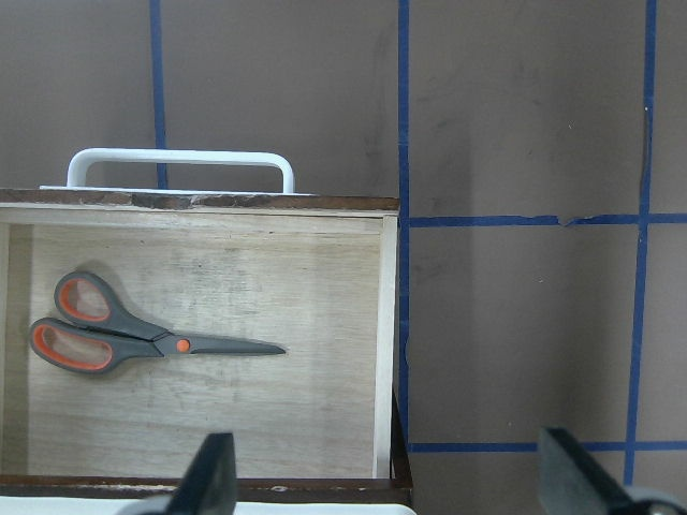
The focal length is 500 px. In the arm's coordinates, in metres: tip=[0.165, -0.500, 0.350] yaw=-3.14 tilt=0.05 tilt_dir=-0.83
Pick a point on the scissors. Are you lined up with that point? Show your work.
Scissors: pixel (105, 335)
Spot straight below the gripper: (372, 315)
Gap right in the picture ≈ -0.212 m
Gap up in the picture ≈ -0.013 m
Picture right, in the arm's axes = (cos(yaw), sin(yaw)) = (cos(-3.14), sin(-3.14)) = (-1.000, -0.002)
Picture up, in the arm's axes = (-sin(yaw), cos(yaw)) = (0.002, -1.000)
Move = gap right × picture right + gap up × picture up = -0.212 × (-1.000, -0.002) + (-0.013) × (0.002, -1.000) = (0.212, 0.013) m
Target = tip + move = (0.165, -0.500) + (0.212, 0.013) = (0.377, -0.487) m
Distance to move = √(0.212² + 0.013²) = 0.212 m
Lined up (within 0.02 m)? 0.212 ≥ 0.02, so no
